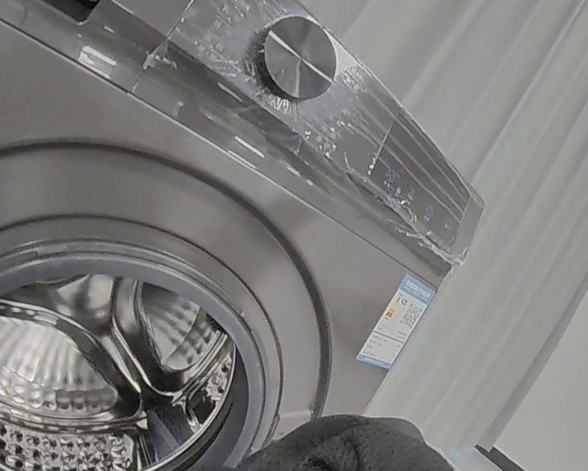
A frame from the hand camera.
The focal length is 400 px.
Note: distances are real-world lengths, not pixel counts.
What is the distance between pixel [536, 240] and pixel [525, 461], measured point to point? 1.5 metres
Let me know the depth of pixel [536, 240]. 1.5 metres
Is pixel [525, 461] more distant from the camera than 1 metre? yes
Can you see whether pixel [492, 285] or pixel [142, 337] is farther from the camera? pixel [492, 285]
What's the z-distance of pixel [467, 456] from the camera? 2.0 metres
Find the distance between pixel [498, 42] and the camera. 1.1 metres
